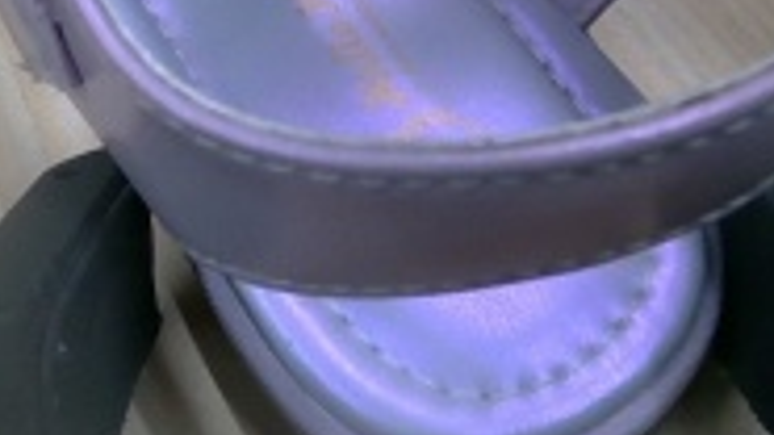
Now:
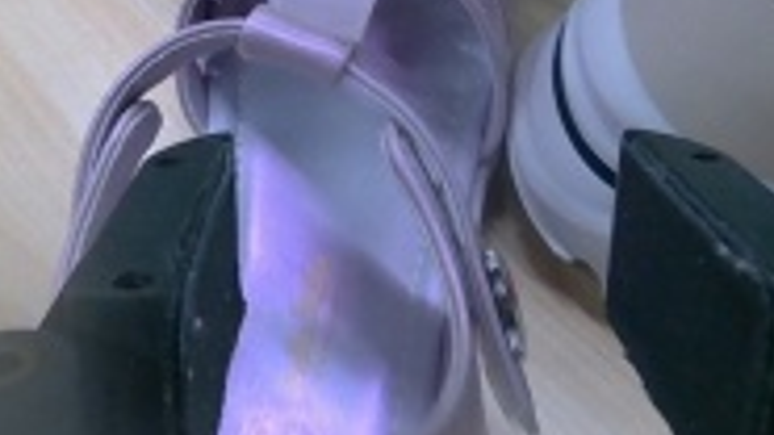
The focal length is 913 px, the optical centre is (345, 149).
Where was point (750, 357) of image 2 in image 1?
on the gripper
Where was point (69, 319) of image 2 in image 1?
on the gripper
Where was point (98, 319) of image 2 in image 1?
on the gripper
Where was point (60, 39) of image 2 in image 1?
out of view
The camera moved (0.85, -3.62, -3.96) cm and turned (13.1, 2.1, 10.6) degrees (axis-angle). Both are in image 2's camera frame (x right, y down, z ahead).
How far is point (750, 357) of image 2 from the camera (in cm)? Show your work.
Match in image 1: it moves with the camera, so can't triangulate
Depth by eye ~ 7.3 cm
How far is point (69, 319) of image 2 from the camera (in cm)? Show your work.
Match in image 1: it moves with the camera, so can't triangulate
Depth by eye ~ 6.9 cm
